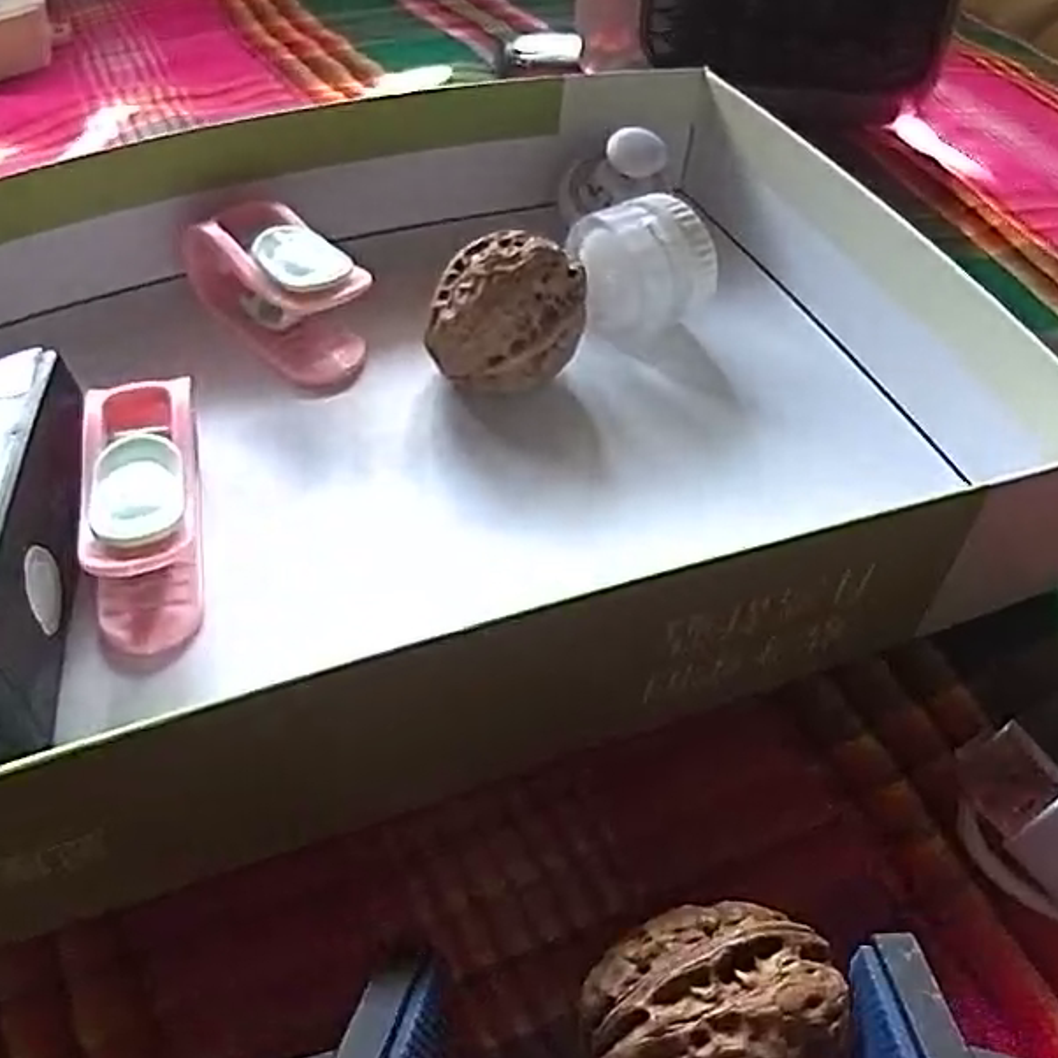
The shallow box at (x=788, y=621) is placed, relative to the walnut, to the right in this shot.
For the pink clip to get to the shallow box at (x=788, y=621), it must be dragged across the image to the right.
